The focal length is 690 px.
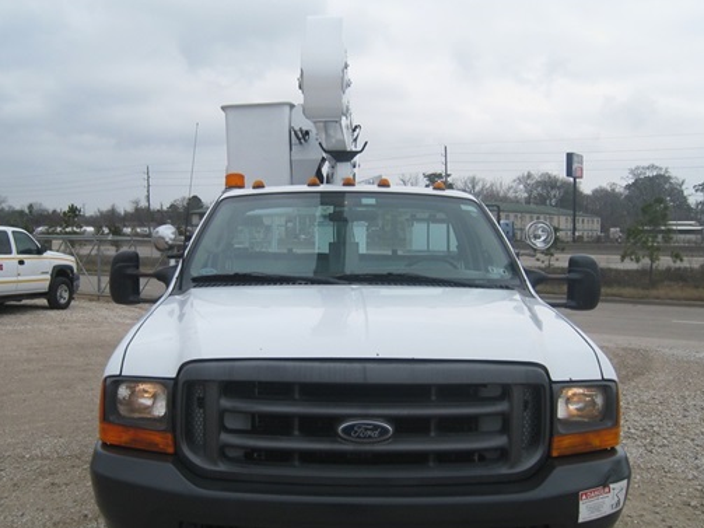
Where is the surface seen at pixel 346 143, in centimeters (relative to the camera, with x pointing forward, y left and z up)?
(737, 7, 127)

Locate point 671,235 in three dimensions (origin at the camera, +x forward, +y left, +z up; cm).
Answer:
(2268, -1013, 88)

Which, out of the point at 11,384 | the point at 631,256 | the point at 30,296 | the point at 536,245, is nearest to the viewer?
the point at 536,245

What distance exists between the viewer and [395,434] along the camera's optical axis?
8.05ft

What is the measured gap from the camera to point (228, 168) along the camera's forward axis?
7598 mm

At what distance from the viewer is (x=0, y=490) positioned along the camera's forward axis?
174 inches

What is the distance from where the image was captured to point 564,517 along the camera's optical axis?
243 centimetres

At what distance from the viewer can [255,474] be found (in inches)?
93.7

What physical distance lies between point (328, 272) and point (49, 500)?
2386 millimetres

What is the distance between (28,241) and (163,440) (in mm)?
14327

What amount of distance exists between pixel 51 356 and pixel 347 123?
5442mm

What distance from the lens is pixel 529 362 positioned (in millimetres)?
2533

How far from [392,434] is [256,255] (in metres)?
1.71

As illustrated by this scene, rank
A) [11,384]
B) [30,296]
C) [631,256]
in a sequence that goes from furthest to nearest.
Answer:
[631,256]
[30,296]
[11,384]

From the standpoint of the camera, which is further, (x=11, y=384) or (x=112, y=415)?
(x=11, y=384)

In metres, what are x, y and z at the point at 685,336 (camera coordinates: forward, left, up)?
(13.49, -6.31, -1.39)

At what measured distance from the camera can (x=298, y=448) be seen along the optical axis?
7.88ft

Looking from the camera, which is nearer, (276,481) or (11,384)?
(276,481)

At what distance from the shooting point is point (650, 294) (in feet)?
71.0

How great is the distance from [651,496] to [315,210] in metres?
2.89

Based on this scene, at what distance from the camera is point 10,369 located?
8.57m

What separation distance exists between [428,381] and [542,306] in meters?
1.18

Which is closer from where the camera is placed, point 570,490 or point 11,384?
point 570,490
